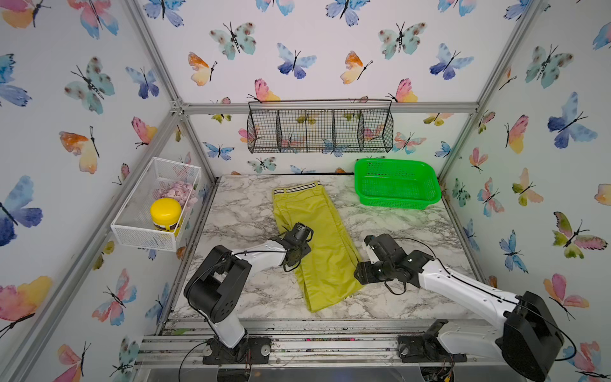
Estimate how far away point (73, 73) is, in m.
0.576
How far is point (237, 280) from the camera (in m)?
0.470
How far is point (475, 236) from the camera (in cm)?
101.8
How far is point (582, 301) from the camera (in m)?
0.597
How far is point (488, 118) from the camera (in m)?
0.930
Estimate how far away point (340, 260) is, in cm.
93.3
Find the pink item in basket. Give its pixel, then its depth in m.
(183, 192), 0.701 m
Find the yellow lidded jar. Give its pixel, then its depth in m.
(165, 213), 0.643 m
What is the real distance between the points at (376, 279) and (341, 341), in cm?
24.2
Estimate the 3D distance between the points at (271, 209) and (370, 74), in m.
0.684
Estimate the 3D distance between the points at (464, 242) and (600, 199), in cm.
51.8
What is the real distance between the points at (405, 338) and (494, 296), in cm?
40.4
